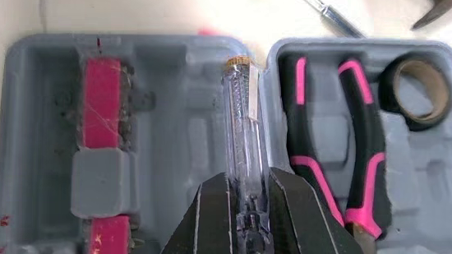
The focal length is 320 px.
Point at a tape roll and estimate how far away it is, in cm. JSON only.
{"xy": [414, 66], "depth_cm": 18.3}
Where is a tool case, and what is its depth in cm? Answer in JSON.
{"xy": [428, 247], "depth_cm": 16.5}
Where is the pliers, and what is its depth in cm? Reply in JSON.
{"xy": [366, 219], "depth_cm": 15.4}
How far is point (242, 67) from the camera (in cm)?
10.7
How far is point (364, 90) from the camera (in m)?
0.170
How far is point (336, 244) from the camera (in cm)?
6.4
